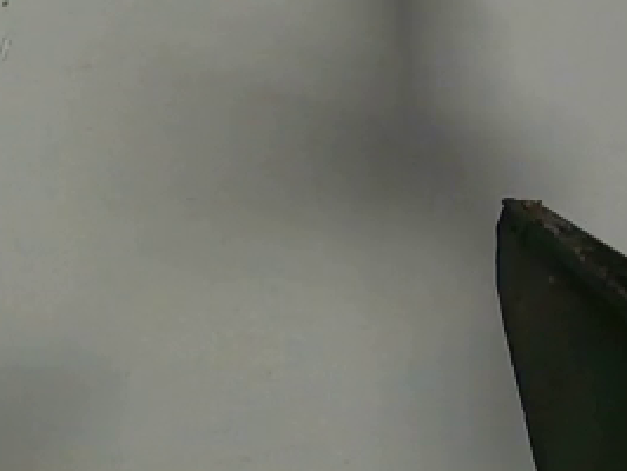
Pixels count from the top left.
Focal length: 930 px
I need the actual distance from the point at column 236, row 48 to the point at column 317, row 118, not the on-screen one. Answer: 4.4 cm.
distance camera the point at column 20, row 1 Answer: 23.3 cm.
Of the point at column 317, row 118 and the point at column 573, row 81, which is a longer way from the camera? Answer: The point at column 573, row 81.
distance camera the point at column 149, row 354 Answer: 27.1 cm.
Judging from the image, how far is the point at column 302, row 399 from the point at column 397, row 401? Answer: 5.5 cm.
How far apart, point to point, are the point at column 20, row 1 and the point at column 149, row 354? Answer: 10.6 cm.
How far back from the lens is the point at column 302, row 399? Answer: 32.2 cm.
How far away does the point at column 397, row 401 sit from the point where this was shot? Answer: 36.4 cm.
